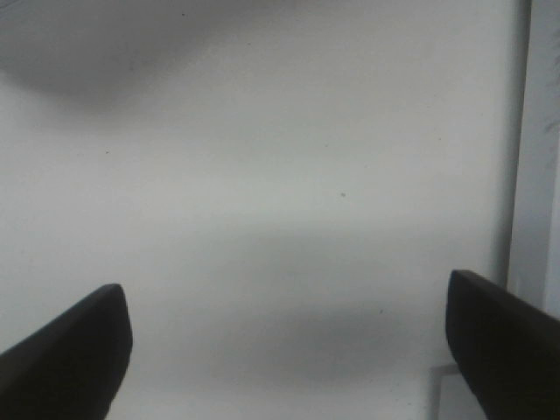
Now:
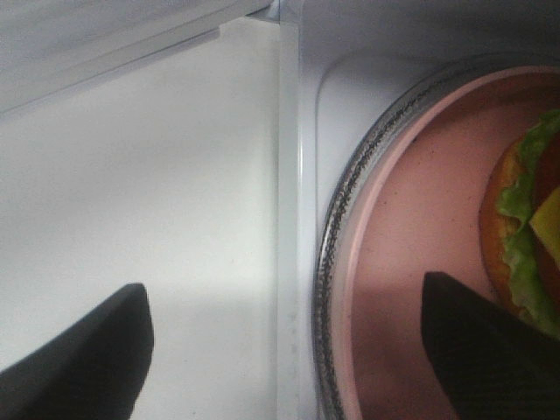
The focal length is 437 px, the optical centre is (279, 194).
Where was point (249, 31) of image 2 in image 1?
out of view
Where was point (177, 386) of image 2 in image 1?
[434, 108]
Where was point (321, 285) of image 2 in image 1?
out of view
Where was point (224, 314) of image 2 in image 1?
[475, 51]
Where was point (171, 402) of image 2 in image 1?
[429, 120]
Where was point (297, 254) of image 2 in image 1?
out of view
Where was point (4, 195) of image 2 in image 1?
out of view
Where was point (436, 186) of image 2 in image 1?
out of view
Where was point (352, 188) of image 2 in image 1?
out of view
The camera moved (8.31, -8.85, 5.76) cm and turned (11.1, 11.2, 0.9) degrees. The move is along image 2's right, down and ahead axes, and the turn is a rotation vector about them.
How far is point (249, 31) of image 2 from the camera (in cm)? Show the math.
Match in image 1: out of view, so can't triangulate
Depth by eye ≈ 23.1 cm
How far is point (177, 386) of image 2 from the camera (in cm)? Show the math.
Match in image 1: (434, 108)
Lens distortion: small
With the camera's turn undone = (434, 108) rotated by (-11.1, -11.2, -0.9) degrees = (340, 194)
Parallax in y = 194 - 386 = -192 px
Pixels from centre = 194 - 194 = 0 px
Depth = (focal length × move down - pixels from centre × move ahead) / parallax = (437 × (-8.85) - 0 × 5.76) / (-192) = (-3867.45 - 0) / (-192) = -3867.45 / (-192) = 20.1 cm
